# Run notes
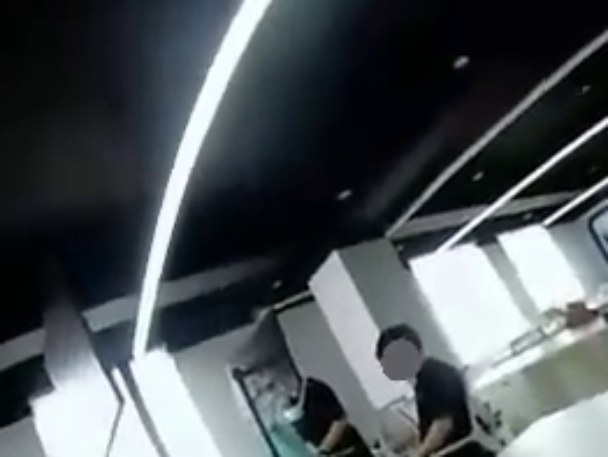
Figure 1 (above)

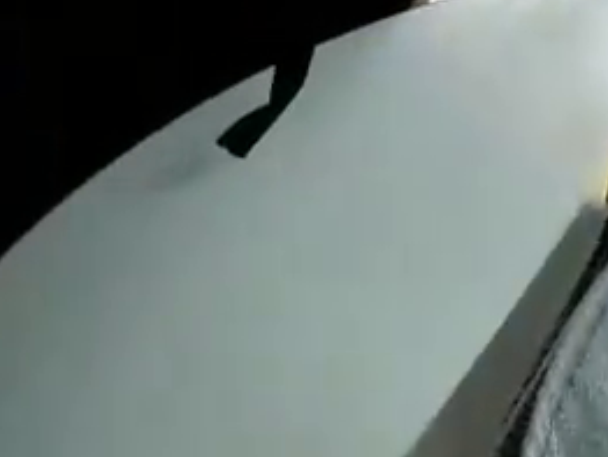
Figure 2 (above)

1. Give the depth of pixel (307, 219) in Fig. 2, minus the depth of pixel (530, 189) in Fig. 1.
-4.8 m.
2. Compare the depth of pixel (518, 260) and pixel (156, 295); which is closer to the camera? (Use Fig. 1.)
Pixel (156, 295).
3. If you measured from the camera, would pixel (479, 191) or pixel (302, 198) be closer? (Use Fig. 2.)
Pixel (302, 198).
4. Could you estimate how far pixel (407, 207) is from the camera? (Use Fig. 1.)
~5.0 m.
